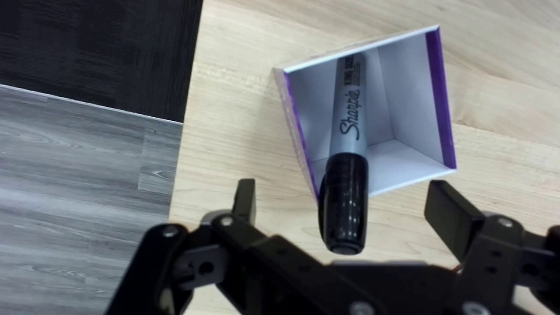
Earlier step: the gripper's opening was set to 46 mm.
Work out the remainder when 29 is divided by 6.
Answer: The remainder is 5
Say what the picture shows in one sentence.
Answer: A black and grey Sharpie marker sticks out of an open white box with purple edges on a light wooden surface, with the black jaws of a gripper in the foreground.
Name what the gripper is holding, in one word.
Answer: Nothing
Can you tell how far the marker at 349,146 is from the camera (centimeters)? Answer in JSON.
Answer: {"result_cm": 17.2}
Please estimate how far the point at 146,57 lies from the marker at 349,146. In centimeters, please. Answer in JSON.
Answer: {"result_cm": 99.2}
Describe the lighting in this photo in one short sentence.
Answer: The scene is evenly lit and bright enough to see clearly.
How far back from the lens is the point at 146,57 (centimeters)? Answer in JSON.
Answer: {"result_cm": 99.7}
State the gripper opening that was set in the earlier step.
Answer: 46 mm
